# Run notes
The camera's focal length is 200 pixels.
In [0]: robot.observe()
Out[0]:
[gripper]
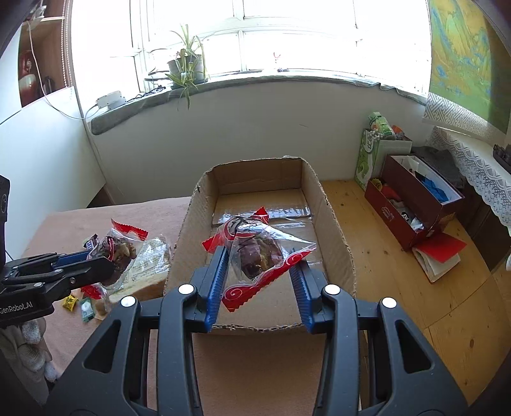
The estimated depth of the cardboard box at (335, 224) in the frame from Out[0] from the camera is 199 millimeters.
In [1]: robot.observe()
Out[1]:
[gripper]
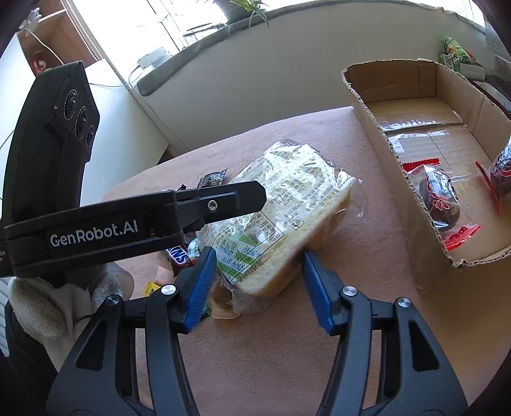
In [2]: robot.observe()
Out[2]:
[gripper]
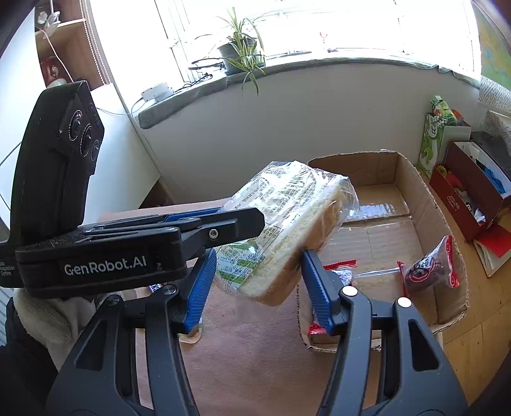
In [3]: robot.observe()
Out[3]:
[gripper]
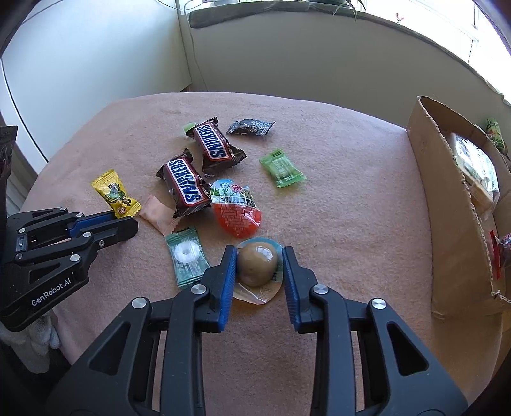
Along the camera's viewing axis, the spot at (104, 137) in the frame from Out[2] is 552 millimeters out.
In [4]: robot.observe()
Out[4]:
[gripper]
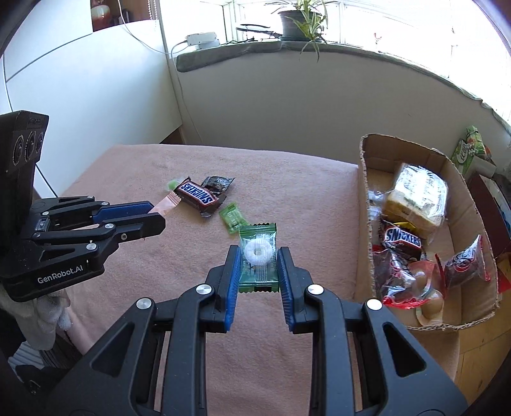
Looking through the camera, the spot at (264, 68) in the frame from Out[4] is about 541 millimeters away.
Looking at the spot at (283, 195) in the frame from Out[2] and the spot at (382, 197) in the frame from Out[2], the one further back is the spot at (382, 197) in the frame from Out[2].
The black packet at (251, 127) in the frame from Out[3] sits 202 millimeters from the camera.
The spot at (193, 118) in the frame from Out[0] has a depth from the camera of 626 millimeters.
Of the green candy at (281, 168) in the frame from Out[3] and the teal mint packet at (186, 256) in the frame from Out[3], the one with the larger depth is the green candy.
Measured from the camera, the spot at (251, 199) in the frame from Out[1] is 112 millimeters away.
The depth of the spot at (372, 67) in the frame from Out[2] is 437 millimeters.
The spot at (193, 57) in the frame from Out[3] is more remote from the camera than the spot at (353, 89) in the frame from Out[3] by 79 millimeters.
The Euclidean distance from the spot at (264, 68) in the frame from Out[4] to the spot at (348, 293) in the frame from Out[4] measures 650 millimeters.
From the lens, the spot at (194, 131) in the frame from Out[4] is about 809 millimeters away.
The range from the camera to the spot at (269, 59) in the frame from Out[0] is 1058 millimeters.
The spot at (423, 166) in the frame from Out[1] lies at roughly 107 millimeters from the camera.
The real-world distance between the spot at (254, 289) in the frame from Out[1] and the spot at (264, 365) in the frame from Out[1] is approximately 66 millimeters.
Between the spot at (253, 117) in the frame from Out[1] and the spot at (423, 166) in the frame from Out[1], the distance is 635 millimeters.
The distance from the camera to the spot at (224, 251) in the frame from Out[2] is 126 millimeters.
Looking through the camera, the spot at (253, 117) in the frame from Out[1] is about 662 millimeters away.
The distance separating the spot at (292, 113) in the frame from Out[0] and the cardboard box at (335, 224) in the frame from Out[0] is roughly 555 millimeters.
